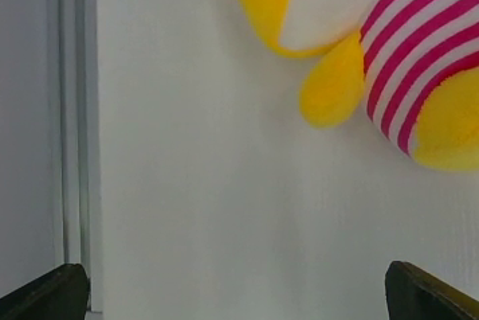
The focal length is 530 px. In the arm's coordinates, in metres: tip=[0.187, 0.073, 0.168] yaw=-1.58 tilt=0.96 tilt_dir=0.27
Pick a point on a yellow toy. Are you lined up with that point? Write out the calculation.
Yellow toy: pixel (460, 63)
Spot straight below the gripper: (338, 252)
Offset right in the picture ≈ 0.063 m
Offset up in the picture ≈ 0.079 m
Picture right, in the arm's axes = (cos(yaw), sin(yaw)) = (cos(-1.58), sin(-1.58)) = (-0.009, -1.000)
Picture up, in the arm's axes = (-sin(yaw), cos(yaw)) = (1.000, -0.009)
Move = offset right × picture right + offset up × picture up = 0.063 × (-0.009, -1.000) + 0.079 × (1.000, -0.009) = (0.078, -0.064) m
Target = tip + move = (0.187, 0.073) + (0.078, -0.064) = (0.265, 0.009) m
Distance to move = √(0.078² + (-0.064)²) = 0.101 m
Lined up (within 0.02 m)? 0.101 ≥ 0.02, so no
